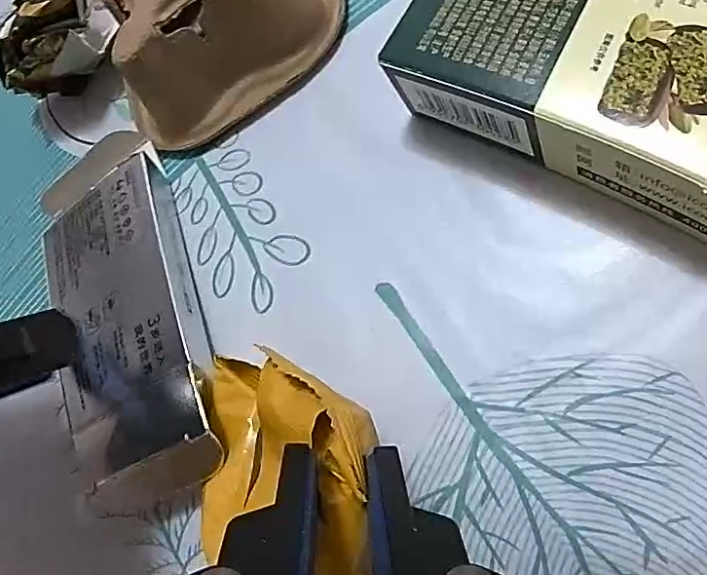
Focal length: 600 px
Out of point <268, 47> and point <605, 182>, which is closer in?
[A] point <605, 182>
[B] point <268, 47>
[A] point <605, 182>
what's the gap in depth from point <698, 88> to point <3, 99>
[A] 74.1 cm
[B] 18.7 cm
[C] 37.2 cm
[B] 18.7 cm
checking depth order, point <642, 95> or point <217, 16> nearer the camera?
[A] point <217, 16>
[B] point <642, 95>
[B] point <642, 95>
